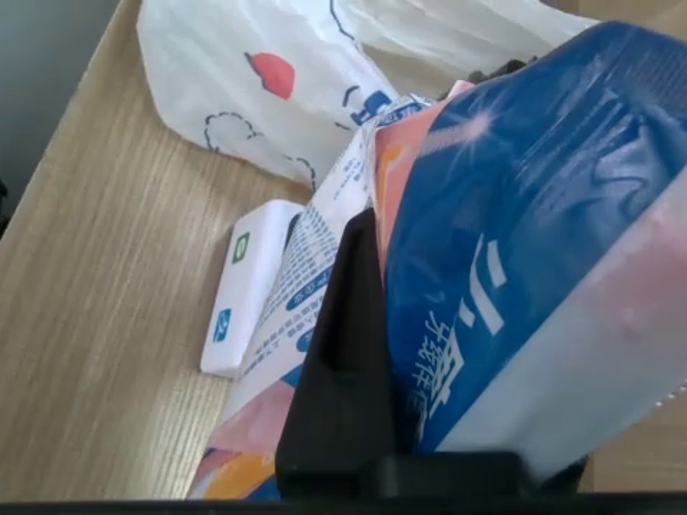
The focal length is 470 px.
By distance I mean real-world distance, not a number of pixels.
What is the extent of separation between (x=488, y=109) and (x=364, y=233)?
40 mm

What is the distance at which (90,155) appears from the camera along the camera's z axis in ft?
0.821

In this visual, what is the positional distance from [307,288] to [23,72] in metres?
1.053

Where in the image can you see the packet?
(571, 258)

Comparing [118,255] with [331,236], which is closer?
[331,236]

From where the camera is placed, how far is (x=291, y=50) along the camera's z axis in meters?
0.233

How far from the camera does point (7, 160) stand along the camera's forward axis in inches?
33.25

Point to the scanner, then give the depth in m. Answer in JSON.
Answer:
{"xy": [246, 283], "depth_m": 0.229}

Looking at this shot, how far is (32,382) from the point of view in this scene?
21.4 centimetres

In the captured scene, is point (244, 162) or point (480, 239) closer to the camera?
point (480, 239)

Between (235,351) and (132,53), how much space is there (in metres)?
0.189

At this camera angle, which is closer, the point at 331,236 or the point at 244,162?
the point at 331,236

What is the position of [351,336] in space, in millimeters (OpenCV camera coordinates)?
(1, 14, 82)

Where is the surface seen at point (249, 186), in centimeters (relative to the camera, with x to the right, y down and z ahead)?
(-5.9, -4.5, 29.5)

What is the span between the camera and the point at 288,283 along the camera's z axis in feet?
0.433

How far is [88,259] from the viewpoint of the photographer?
0.238 m

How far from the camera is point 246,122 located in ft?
0.880

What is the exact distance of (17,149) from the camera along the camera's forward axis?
85.7cm
